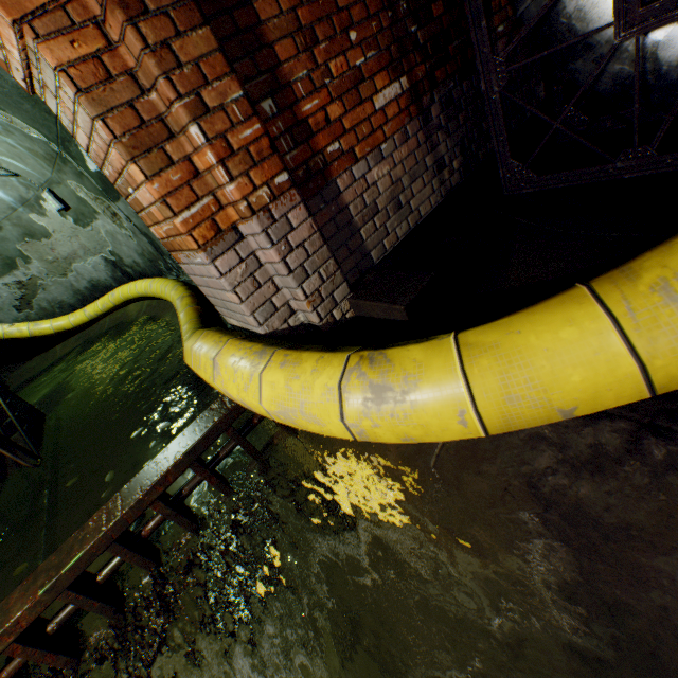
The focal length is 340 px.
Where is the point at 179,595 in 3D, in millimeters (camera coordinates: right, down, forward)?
(-1069, 1723, 2273)

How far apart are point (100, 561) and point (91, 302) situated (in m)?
8.12

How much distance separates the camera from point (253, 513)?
2498mm

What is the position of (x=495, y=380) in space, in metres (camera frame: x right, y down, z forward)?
(0.52, 0.14, 1.12)

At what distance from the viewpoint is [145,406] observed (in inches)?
186

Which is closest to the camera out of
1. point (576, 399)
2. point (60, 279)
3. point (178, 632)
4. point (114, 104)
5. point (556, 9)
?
point (576, 399)

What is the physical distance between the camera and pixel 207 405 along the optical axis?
145 inches

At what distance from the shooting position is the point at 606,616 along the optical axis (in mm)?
1200

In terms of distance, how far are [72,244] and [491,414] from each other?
994cm

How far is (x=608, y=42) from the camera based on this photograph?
155 centimetres

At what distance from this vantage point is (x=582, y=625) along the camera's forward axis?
1.22 m

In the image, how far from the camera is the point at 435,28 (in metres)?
2.47

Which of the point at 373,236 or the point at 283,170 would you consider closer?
the point at 283,170

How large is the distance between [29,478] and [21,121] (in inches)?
194

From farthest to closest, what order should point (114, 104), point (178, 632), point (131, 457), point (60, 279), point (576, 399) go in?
point (60, 279) > point (131, 457) > point (178, 632) > point (114, 104) > point (576, 399)

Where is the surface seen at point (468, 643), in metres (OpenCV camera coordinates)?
(0.52, 1.21, 1.35)

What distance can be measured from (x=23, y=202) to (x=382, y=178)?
8807 millimetres

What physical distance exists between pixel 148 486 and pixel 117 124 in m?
1.94

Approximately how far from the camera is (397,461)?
201 centimetres

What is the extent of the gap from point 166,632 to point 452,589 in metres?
1.85

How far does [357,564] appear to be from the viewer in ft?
5.81

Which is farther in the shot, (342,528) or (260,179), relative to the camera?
(342,528)

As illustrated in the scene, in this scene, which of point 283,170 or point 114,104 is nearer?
point 114,104
